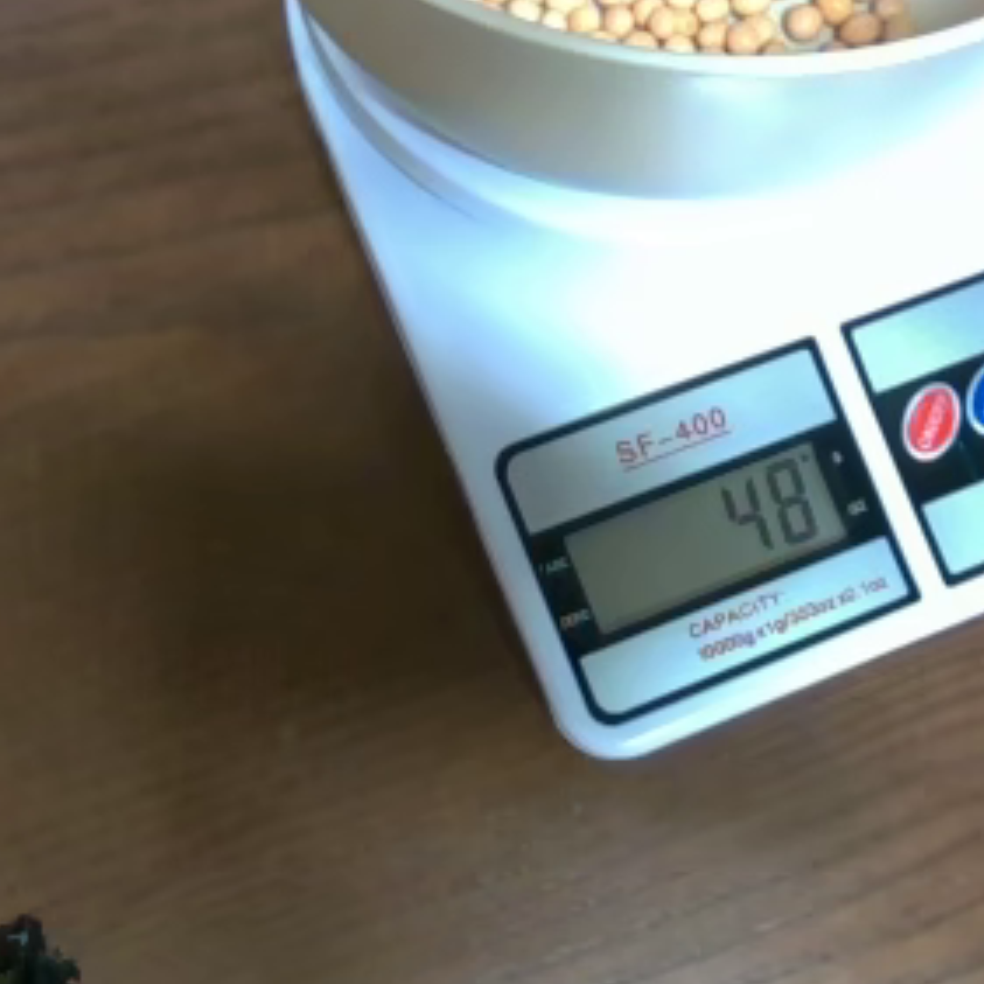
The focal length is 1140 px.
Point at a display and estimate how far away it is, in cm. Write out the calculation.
Location: (747, 520)
Edges: (581, 587), (828, 488)
Span in the image = √((828 − 581)² + (587 − 488)²) = 266 px
True span ≈ 5.1 cm
Distance = focal length × true span / span in the image = 1140 × 5.1 / 266 = 21.9 cm
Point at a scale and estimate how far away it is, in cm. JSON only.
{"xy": [835, 400], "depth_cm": 22.1}
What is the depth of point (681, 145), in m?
0.166
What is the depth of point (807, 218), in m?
0.224
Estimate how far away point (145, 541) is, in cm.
22.6
